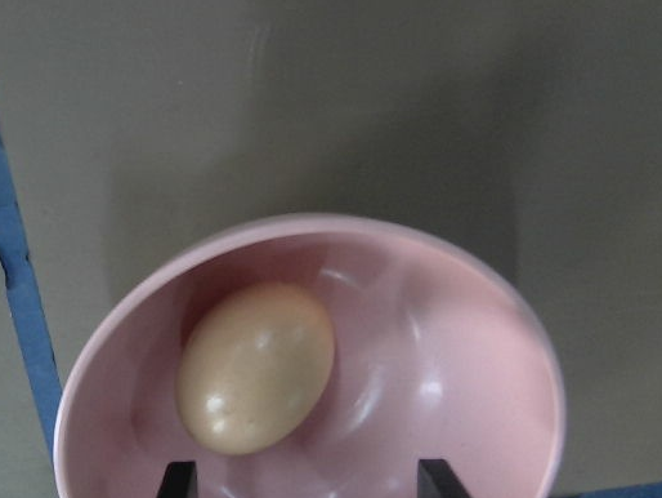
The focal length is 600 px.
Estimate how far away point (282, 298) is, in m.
0.175
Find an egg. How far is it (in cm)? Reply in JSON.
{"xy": [259, 354], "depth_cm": 17.3}
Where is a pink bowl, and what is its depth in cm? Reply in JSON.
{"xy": [448, 373], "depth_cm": 18.8}
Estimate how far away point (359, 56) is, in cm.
17.3
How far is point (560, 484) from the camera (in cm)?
23.8
